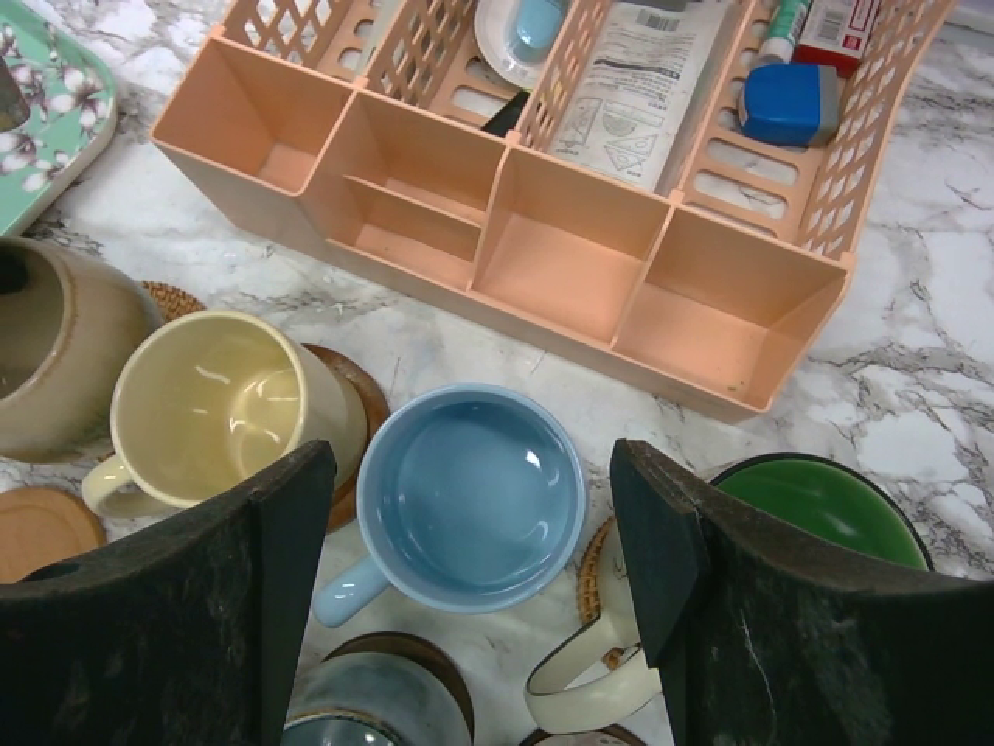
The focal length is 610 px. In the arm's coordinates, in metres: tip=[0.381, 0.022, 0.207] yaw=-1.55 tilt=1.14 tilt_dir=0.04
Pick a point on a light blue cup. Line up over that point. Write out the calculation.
Light blue cup: pixel (471, 496)
Spot straight below the gripper: (491, 499)
Error right in the picture ~ -0.010 m
Error up in the picture ~ 0.001 m
Picture right, in the arm's axes = (cos(yaw), sin(yaw)) = (cos(-1.55), sin(-1.55)) = (0.021, -1.000)
Picture up, in the arm's axes = (-sin(yaw), cos(yaw)) = (1.000, 0.021)
Move = error right * picture right + error up * picture up = -0.010 * (0.021, -1.000) + 0.001 * (1.000, 0.021) = (0.001, 0.010) m
New position = tip + move = (0.381, 0.022) + (0.001, 0.010) = (0.382, 0.032) m
Distance to move = sqrt(0.001**2 + 0.010**2) = 0.010 m
Lined up to begin with (within 0.02 m)? 0.010 < 0.02, so yes
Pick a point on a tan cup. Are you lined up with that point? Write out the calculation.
Tan cup: pixel (73, 317)
Spot straight below the gripper: (491, 499)
Error right in the picture ~ -0.174 m
Error up in the picture ~ 0.071 m
Picture right, in the arm's axes = (cos(yaw), sin(yaw)) = (cos(-1.55), sin(-1.55)) = (0.021, -1.000)
Picture up, in the arm's axes = (-sin(yaw), cos(yaw)) = (1.000, 0.021)
Move = error right * picture right + error up * picture up = -0.174 * (0.021, -1.000) + 0.071 * (1.000, 0.021) = (0.067, 0.175) m
New position = tip + move = (0.381, 0.022) + (0.067, 0.175) = (0.448, 0.197) m
Distance to move = sqrt(0.067**2 + 0.175**2) = 0.187 m
Lined up (within 0.02 m)? 0.187 >= 0.02, so no
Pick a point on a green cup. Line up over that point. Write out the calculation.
Green cup: pixel (813, 493)
Spot straight below the gripper: (491, 499)
Error right in the picture ~ 0.133 m
Error up in the picture ~ -0.005 m
Picture right, in the arm's axes = (cos(yaw), sin(yaw)) = (cos(-1.55), sin(-1.55)) = (0.021, -1.000)
Picture up, in the arm's axes = (-sin(yaw), cos(yaw)) = (1.000, 0.021)
Move = error right * picture right + error up * picture up = 0.133 * (0.021, -1.000) + (-0.005) * (1.000, 0.021) = (-0.002, -0.133) m
New position = tip + move = (0.381, 0.022) + (-0.002, -0.133) = (0.379, -0.111) m
Distance to move = sqrt((-0.002)**2 + (-0.133)**2) = 0.133 m
Lined up to begin with (within 0.02 m)? 0.133 >= 0.02, so no
